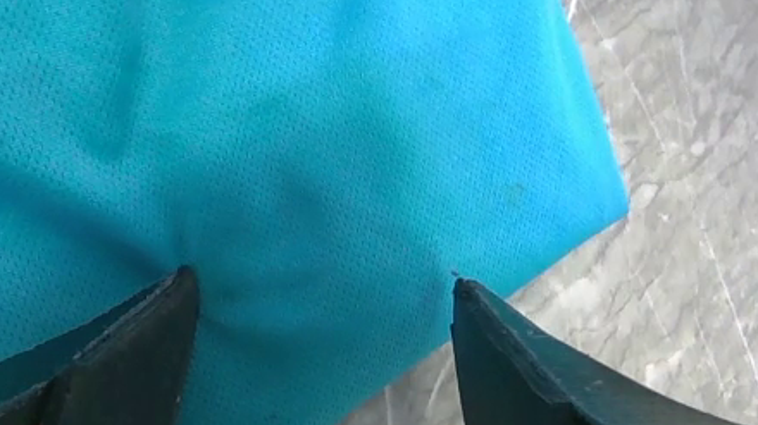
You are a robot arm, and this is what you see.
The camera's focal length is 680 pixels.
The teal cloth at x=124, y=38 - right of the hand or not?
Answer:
no
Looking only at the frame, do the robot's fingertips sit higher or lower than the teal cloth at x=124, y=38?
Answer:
The robot's fingertips are lower in the frame.
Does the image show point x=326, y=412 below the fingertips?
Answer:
Yes.
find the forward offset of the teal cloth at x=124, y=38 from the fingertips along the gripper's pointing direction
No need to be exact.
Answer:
4 cm more.
